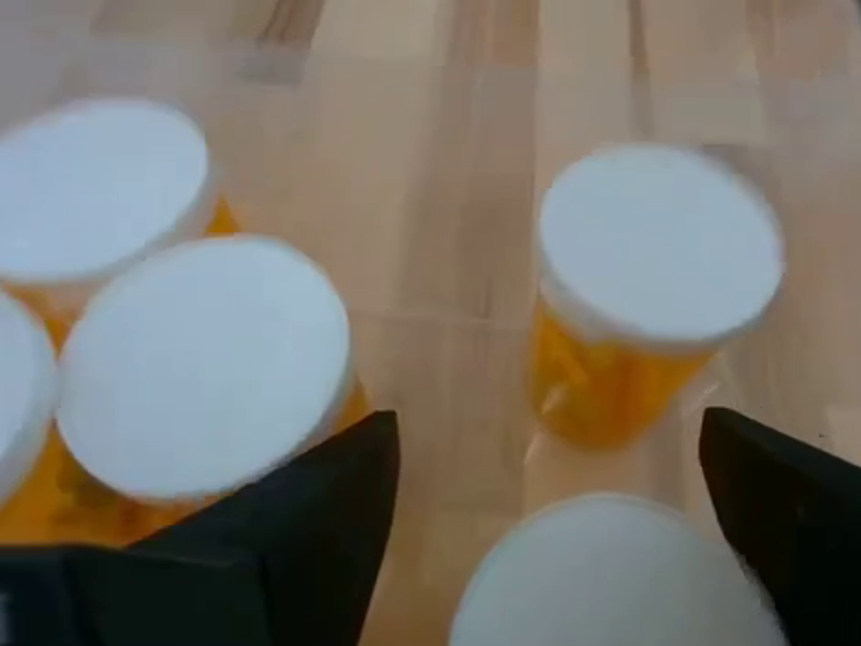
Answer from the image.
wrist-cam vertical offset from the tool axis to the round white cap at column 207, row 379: Up: 0.8in.
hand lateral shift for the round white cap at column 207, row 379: Left: 2.1in.
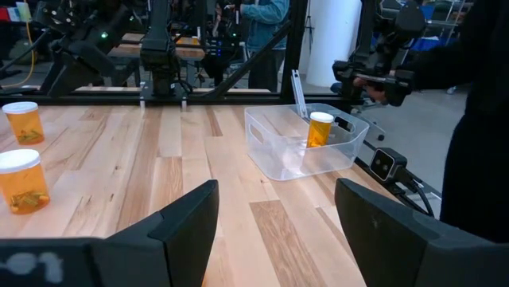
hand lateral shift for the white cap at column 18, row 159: Left: 11.2in.
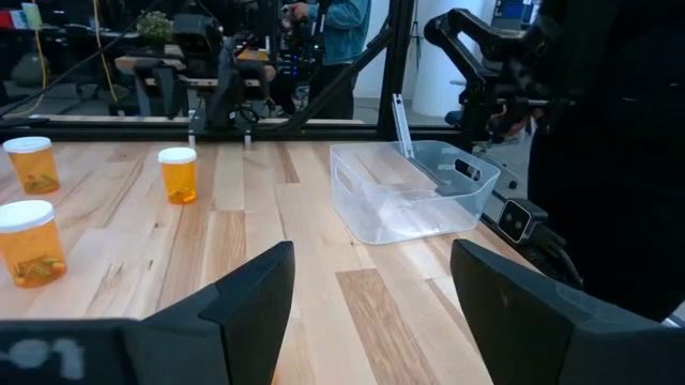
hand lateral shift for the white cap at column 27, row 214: Left: 11.2in.
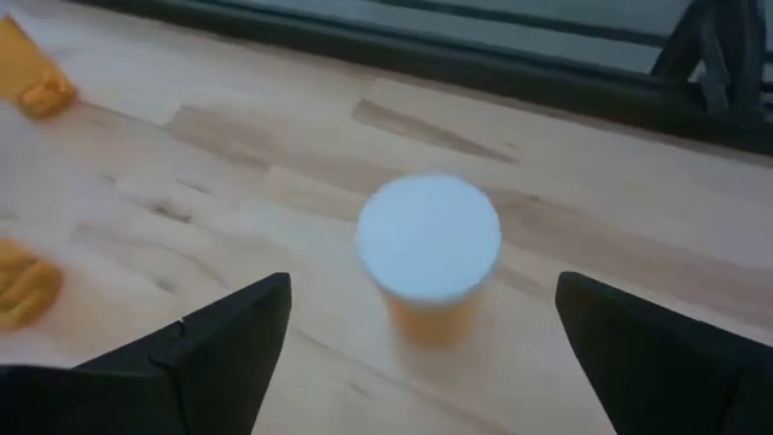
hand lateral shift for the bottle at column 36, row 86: Left: 9.8in.
